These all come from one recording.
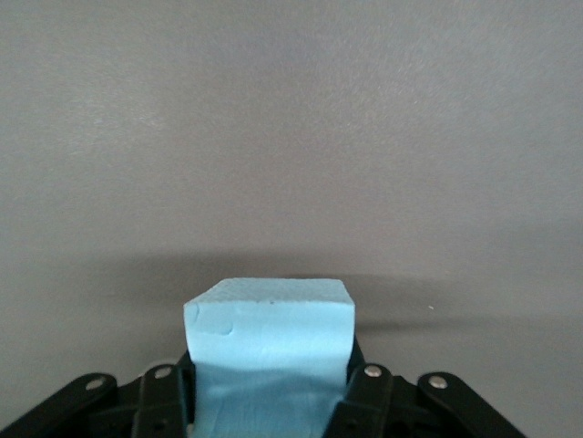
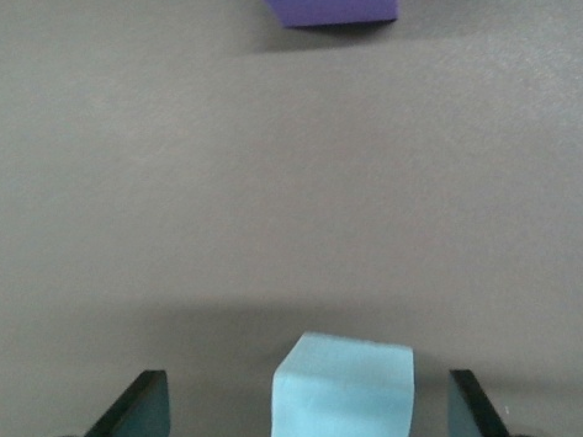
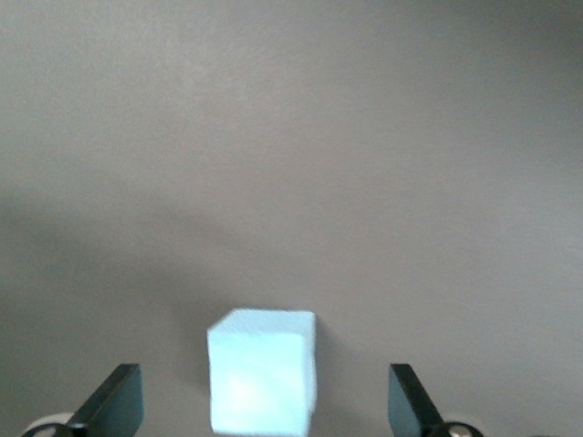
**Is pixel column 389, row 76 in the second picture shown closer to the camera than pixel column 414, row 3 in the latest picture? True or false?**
true

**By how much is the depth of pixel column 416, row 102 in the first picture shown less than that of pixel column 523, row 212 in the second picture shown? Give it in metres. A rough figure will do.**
0.04 m

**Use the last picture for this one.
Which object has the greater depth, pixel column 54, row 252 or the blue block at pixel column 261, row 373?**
pixel column 54, row 252

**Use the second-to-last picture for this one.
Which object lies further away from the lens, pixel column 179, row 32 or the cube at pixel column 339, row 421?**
pixel column 179, row 32

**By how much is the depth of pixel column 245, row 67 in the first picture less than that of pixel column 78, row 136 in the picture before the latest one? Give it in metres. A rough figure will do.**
0.09 m

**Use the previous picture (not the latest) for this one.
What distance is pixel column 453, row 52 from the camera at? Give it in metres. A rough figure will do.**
approx. 0.24 m

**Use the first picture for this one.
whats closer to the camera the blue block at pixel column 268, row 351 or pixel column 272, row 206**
the blue block at pixel column 268, row 351

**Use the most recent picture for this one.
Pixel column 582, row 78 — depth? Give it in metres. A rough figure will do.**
approx. 0.28 m

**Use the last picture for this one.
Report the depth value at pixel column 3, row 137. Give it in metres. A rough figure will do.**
approx. 0.33 m

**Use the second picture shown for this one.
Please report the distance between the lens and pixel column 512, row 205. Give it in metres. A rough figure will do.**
approx. 0.23 m

